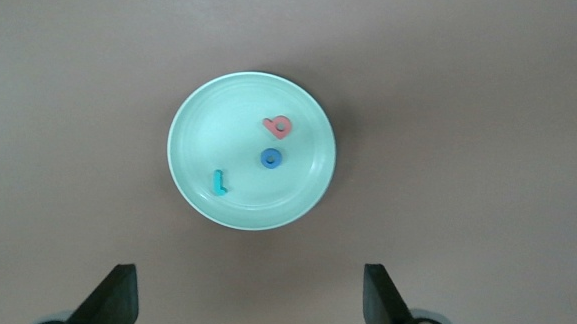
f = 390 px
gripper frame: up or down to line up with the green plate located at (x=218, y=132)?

up

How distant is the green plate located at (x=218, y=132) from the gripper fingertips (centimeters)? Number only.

31.9

